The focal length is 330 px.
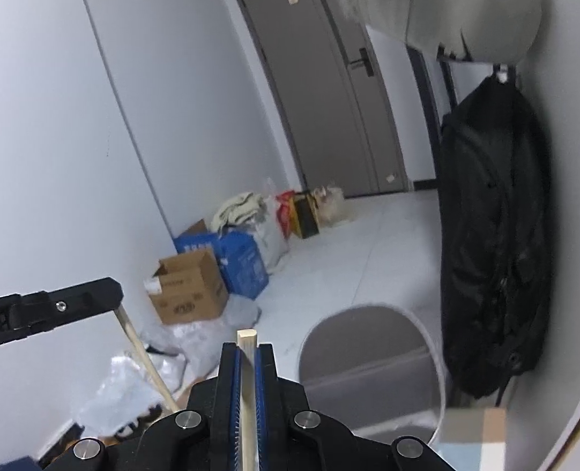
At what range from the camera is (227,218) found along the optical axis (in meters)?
1.53

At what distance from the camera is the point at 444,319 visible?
1.658 feet

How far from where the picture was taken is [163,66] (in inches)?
58.57

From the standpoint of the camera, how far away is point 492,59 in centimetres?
28.5

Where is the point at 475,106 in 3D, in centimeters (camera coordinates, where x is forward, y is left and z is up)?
(36.2, -24.7, 17.2)

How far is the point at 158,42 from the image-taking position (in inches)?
57.79

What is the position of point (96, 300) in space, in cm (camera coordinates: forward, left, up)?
(14.8, 10.0, -3.3)

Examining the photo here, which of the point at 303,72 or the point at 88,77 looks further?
the point at 303,72

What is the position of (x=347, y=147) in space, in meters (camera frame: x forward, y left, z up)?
(2.447, -0.448, 0.676)

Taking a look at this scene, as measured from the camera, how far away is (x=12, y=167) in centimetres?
78.3

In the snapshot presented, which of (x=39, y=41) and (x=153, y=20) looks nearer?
(x=39, y=41)

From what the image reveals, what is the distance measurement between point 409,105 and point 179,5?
1.66m

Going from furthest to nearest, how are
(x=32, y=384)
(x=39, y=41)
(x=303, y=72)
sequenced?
(x=303, y=72) → (x=39, y=41) → (x=32, y=384)

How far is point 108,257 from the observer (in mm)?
1113

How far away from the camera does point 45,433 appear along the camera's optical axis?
734 millimetres

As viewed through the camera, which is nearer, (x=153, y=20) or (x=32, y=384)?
(x=32, y=384)

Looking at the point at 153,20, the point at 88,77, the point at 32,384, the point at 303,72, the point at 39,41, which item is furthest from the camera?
the point at 303,72

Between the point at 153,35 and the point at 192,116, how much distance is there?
530 mm

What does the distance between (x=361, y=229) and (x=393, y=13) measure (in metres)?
1.71

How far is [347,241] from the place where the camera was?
1.85m

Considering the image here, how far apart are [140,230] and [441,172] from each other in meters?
1.17

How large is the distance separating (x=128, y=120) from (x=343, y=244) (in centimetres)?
126.0

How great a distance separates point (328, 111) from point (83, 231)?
192.8cm
